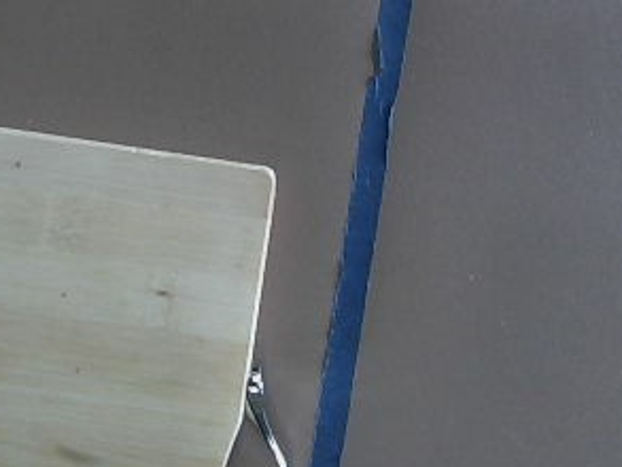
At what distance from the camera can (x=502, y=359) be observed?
328 mm

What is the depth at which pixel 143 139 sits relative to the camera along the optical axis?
1.056 feet

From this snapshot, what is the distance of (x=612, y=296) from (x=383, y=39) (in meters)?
0.11

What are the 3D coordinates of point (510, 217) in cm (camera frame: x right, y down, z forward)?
(6.5, -0.5, 32.4)

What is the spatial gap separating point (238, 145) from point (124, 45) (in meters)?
0.05

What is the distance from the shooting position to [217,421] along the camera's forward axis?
0.32 m

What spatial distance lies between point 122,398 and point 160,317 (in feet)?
0.09

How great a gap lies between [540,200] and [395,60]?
2.58 inches

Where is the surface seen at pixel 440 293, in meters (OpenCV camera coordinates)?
(0.042, 0.019, 0.326)

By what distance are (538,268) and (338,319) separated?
6.7 centimetres

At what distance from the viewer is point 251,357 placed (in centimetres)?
32.7

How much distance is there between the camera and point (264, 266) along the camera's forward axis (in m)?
0.32

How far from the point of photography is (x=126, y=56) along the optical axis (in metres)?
0.32

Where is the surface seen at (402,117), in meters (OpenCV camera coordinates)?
(0.030, -0.038, 0.321)

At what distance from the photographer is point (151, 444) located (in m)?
0.32

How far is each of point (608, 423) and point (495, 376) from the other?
39mm

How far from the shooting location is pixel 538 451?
331mm

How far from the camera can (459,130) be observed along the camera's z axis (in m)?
0.32
